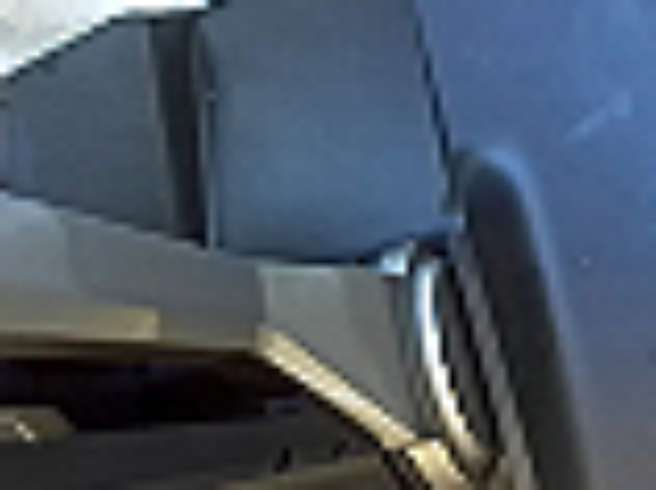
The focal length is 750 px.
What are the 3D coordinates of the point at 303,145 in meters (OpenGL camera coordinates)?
(-0.015, 0.067, -0.523)

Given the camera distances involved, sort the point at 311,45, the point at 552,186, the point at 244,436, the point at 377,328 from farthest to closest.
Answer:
the point at 311,45, the point at 552,186, the point at 377,328, the point at 244,436

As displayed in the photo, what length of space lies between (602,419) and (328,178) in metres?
0.241

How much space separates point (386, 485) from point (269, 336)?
0.406 ft

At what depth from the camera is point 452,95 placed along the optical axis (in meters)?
0.435

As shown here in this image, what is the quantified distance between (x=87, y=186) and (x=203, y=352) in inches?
13.83

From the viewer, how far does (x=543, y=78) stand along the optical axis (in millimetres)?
404

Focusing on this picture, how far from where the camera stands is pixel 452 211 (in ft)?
1.313

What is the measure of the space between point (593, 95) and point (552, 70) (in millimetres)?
29

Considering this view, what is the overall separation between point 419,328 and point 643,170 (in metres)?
0.144

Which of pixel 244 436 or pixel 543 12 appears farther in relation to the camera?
pixel 543 12

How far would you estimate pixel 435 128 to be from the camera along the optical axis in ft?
1.491

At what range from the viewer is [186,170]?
55.0 cm

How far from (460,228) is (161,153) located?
24.7 cm

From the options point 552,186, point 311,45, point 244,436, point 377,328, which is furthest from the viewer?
point 311,45

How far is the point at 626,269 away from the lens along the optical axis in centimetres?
35.8

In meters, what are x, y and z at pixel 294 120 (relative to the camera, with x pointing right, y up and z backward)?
(-0.021, 0.085, -0.533)

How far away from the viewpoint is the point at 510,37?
1.379 ft

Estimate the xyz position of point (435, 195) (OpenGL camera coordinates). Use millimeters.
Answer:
(65, 30, -448)

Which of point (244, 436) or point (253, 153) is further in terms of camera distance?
point (253, 153)

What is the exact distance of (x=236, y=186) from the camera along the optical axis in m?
0.539

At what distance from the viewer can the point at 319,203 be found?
50.1cm

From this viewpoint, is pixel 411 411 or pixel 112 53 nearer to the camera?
pixel 411 411
